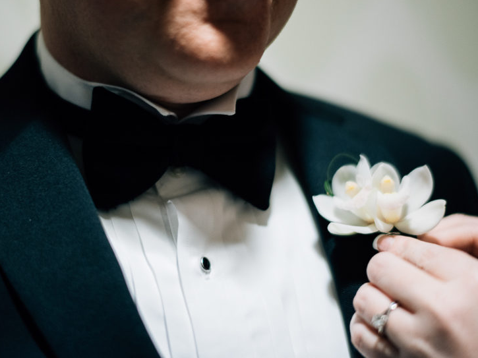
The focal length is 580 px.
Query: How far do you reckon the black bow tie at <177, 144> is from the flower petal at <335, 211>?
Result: 4.0 inches
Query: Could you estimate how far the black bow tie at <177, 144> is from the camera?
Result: 13.6 inches
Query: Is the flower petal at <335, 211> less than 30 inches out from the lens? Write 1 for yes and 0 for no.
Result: 1
